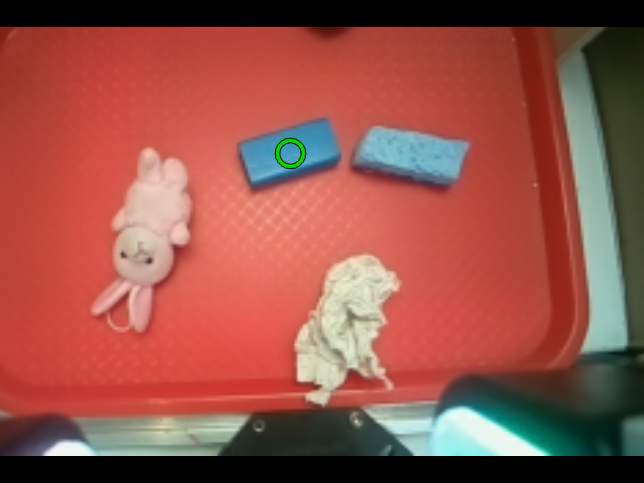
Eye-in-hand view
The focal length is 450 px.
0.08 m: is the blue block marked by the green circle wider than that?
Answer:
No.
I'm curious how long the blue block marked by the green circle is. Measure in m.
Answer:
0.062
